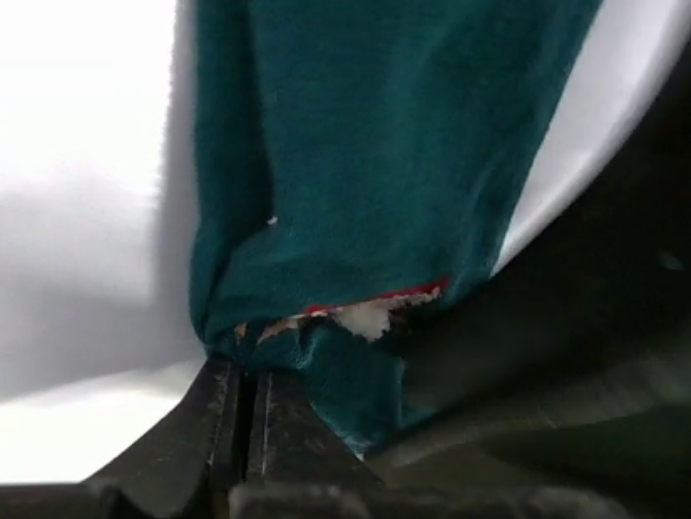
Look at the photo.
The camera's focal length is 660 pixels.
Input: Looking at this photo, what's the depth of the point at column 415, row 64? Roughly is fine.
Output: It's about 12 cm away.
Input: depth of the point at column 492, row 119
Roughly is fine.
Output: The point at column 492, row 119 sits about 15 cm away.
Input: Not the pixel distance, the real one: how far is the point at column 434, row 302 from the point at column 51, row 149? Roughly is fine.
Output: Roughly 10 cm.
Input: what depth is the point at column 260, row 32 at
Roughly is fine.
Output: Depth: 11 cm.
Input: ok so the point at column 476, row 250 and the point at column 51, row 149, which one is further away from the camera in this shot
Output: Probably the point at column 476, row 250.
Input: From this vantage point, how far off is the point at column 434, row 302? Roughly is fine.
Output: It's about 16 cm away.
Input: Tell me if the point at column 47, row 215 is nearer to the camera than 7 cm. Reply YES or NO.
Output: NO
